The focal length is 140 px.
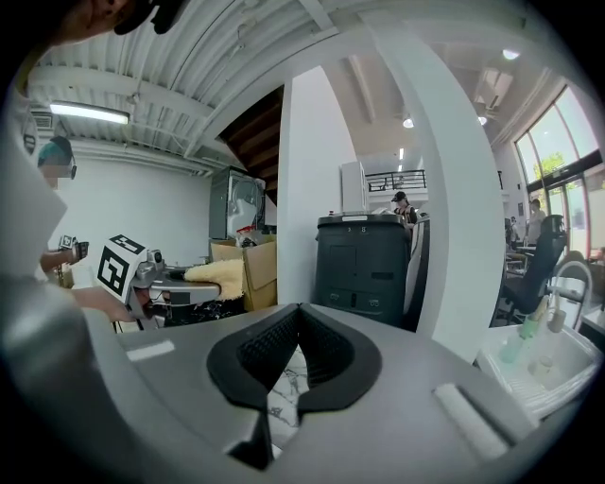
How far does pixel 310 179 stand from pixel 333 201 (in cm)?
50.9

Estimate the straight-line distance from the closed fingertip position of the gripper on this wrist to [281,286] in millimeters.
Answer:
891

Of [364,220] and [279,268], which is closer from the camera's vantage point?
[364,220]

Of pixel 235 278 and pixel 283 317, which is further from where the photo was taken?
pixel 235 278

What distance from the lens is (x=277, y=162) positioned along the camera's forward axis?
2.099 metres

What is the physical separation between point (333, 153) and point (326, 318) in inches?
74.42

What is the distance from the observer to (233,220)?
1480mm

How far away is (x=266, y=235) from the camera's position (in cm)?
131.0

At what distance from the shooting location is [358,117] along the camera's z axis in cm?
343.3

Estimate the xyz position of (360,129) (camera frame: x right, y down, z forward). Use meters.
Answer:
(1.979, -3.656, 3.959)

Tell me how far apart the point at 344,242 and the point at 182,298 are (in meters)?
0.750

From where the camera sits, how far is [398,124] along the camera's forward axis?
344.8 centimetres

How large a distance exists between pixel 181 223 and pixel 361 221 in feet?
11.037

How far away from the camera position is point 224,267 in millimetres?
204

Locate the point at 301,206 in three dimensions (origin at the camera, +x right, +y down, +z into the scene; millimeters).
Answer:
(-8, -219, 1014)

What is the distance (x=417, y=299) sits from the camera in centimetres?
79.7

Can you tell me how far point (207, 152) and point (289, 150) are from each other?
2308mm

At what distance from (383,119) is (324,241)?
5.329 m

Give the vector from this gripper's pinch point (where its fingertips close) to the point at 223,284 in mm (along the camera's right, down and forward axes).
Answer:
(-118, 22, 98)

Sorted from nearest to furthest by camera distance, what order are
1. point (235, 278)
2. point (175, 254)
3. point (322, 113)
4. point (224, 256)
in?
1. point (235, 278)
2. point (224, 256)
3. point (322, 113)
4. point (175, 254)

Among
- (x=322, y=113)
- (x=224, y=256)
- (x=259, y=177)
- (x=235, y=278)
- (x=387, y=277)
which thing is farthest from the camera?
(x=259, y=177)

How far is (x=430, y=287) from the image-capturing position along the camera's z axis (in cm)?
43.8

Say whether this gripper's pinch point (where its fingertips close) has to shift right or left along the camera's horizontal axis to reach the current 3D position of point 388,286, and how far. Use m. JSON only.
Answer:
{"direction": "right", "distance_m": 0.462}

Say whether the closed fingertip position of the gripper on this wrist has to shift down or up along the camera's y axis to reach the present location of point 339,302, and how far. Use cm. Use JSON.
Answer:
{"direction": "down", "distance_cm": 33.5}

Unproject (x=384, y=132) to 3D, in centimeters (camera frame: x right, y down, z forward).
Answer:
(279.3, -354.5, 382.3)

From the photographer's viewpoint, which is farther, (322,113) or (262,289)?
(322,113)

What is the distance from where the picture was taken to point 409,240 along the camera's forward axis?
0.726m
